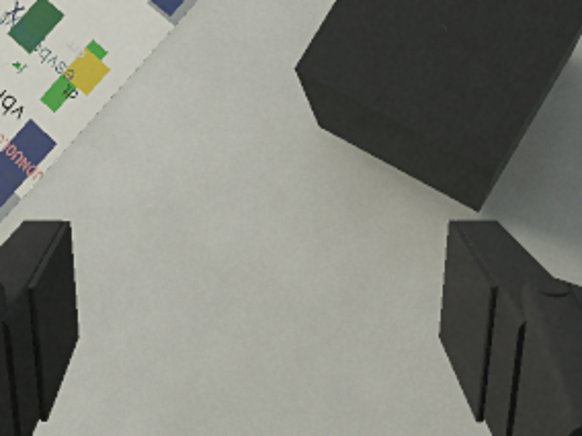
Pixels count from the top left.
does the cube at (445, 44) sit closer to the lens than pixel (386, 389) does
Yep
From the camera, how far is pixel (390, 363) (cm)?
23.1 centimetres
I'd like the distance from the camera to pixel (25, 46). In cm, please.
26.2 centimetres
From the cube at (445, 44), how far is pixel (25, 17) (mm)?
141 millimetres
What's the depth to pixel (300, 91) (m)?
0.247 metres
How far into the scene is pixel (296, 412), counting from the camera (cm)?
23.2 centimetres
